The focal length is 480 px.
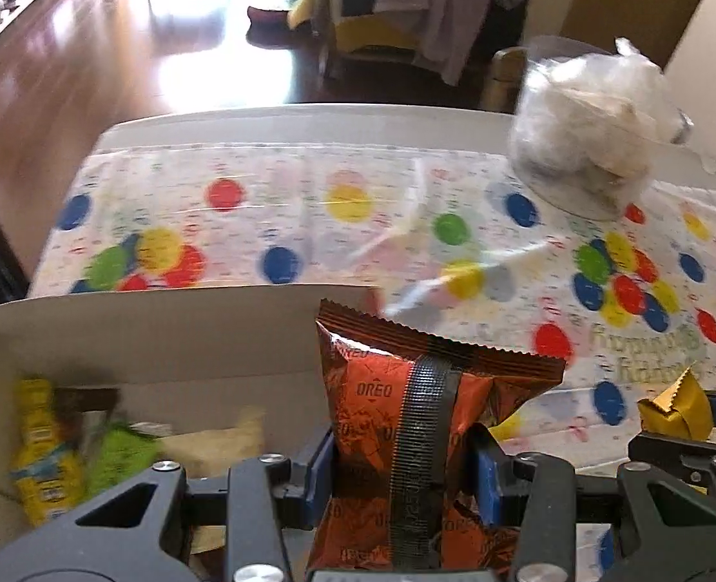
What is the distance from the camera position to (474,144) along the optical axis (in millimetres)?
578

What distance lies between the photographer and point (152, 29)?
2.302 m

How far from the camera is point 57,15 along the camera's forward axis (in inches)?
97.36

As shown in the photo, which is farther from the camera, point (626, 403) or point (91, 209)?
point (91, 209)

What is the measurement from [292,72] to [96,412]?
6.803 feet

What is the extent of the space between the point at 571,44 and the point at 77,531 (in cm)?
63.7

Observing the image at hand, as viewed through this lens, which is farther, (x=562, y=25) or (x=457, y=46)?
(x=562, y=25)

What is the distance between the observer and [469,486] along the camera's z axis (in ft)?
0.384

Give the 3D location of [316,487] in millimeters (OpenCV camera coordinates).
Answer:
(-10, 45, 105)

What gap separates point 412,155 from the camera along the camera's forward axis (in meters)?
0.547

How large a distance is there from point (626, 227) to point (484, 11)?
1501 mm

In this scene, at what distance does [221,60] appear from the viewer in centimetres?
210.8

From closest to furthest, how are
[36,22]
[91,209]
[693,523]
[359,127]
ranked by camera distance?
[693,523] < [91,209] < [359,127] < [36,22]

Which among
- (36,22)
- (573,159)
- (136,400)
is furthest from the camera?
(36,22)

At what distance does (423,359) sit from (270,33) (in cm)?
251.0

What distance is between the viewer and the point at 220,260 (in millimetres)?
425

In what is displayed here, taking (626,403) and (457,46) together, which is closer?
(626,403)

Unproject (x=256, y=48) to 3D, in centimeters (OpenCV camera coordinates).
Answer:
(-53.5, -123.3, 219.7)

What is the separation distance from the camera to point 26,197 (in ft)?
4.842

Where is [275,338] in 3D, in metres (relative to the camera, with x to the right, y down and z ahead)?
(-0.056, 0.032, 0.322)

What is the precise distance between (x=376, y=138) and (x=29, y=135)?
1921 millimetres

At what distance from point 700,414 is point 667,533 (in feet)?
0.548

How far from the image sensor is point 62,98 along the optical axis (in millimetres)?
1850
